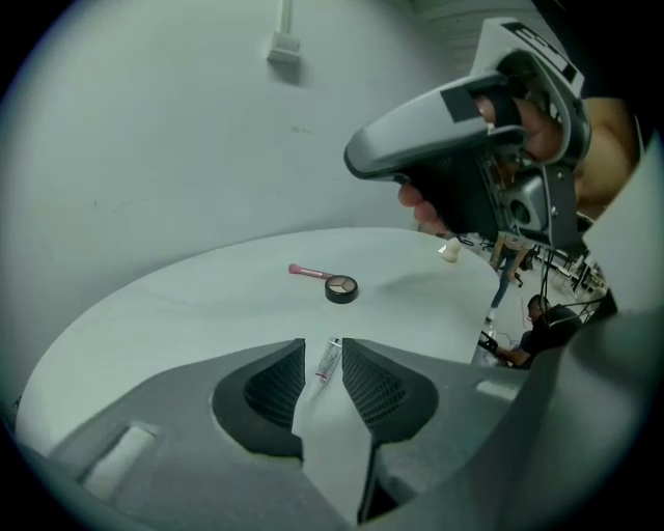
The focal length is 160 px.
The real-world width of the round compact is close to 4.5 cm.
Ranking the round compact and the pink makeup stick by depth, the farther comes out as the pink makeup stick.
